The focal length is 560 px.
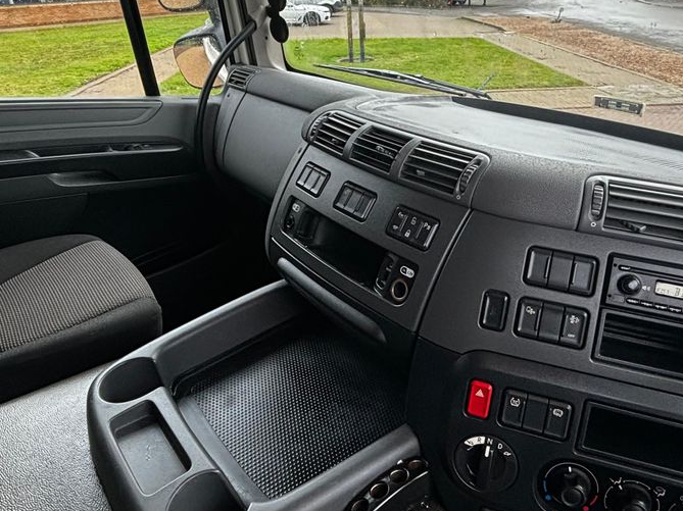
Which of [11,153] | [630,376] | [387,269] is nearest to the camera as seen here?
[630,376]

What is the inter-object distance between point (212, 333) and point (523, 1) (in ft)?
3.78

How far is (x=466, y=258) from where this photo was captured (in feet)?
3.35

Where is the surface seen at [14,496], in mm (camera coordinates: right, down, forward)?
(-631, 465, 1173)

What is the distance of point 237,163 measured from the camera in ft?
7.40

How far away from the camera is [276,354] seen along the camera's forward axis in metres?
1.44

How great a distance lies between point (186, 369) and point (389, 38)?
1.29 meters

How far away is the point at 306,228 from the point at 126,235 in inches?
52.7

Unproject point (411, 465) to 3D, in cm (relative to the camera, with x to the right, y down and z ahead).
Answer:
(13, 38, 106)

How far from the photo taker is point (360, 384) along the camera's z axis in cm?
133

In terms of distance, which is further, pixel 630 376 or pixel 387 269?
pixel 387 269

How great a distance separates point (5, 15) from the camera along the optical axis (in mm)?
2280

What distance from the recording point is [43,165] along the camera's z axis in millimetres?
2272

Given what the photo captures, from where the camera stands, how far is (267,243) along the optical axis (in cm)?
158

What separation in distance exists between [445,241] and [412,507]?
0.50 metres

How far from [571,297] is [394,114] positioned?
30.5 inches

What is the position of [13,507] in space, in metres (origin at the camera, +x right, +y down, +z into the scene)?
(-0.62, 0.48, 1.15)

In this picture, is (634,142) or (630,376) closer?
(630,376)

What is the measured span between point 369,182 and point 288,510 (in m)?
0.69

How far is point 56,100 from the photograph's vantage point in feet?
7.82

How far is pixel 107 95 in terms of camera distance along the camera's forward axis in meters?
2.47

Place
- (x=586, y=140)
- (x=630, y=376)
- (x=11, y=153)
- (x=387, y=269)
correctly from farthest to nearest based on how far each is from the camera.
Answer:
1. (x=11, y=153)
2. (x=586, y=140)
3. (x=387, y=269)
4. (x=630, y=376)

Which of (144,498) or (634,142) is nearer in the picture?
(144,498)
